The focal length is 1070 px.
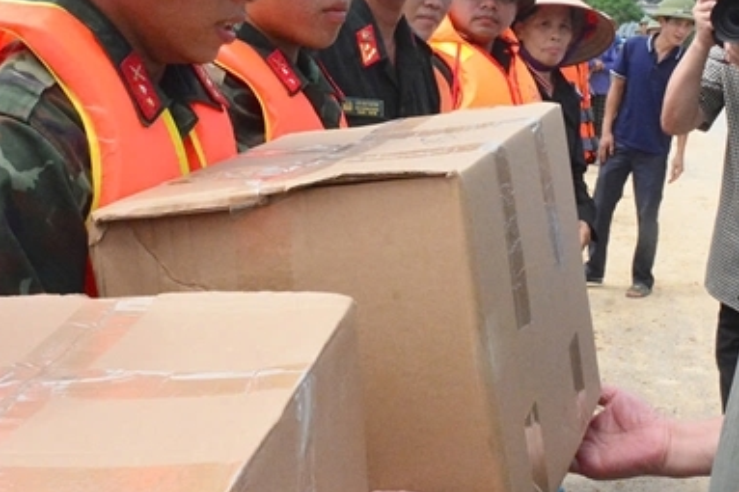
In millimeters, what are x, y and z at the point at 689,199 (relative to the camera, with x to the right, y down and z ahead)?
(3343, -485, 11017)

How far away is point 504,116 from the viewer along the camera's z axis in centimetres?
194

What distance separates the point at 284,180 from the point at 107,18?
82 centimetres

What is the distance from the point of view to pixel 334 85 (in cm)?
362

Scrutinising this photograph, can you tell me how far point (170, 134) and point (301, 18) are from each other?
3.57 ft

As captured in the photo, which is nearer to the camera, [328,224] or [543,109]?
[328,224]

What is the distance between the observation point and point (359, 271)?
143 centimetres

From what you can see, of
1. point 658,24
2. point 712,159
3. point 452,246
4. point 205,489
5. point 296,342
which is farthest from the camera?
point 712,159

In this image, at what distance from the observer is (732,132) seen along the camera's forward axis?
12.3 ft

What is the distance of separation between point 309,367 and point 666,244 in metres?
8.04

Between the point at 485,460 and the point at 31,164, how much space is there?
34.8 inches

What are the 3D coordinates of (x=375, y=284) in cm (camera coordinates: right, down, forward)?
(1, 5, 142)

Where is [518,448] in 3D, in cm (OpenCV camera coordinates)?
(21, 28, 149)

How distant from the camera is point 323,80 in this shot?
3.36 meters

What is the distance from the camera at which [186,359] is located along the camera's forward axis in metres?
1.10

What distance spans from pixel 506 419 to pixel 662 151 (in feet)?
19.6

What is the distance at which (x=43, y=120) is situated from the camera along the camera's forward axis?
1.83 metres

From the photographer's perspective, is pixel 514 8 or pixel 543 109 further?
pixel 514 8

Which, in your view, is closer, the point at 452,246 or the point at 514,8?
the point at 452,246

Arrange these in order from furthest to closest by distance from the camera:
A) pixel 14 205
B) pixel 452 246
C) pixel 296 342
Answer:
pixel 14 205, pixel 452 246, pixel 296 342

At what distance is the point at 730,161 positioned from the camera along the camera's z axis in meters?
3.75

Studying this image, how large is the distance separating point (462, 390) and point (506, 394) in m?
0.08

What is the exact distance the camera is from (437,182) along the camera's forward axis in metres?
1.37
